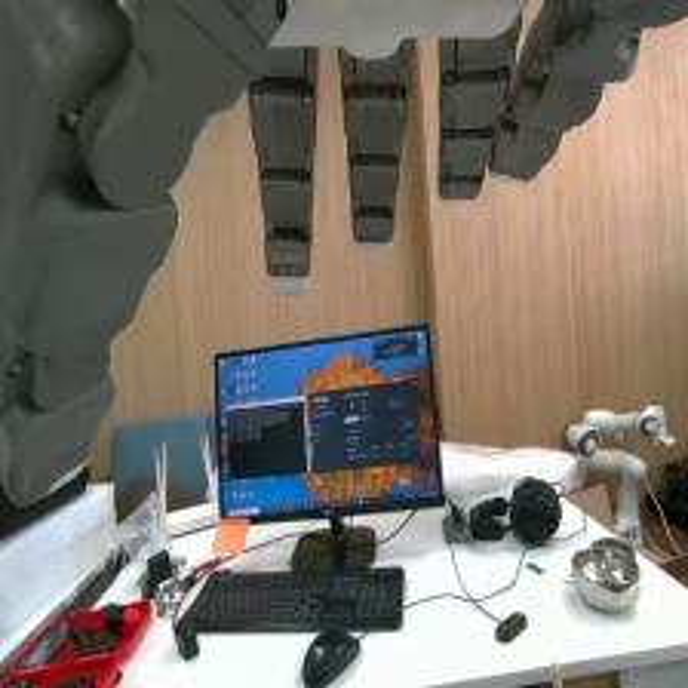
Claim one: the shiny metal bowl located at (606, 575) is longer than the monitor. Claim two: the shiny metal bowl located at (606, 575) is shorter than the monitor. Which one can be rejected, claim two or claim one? Claim one.
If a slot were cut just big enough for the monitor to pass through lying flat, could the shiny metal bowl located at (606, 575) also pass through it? Yes.
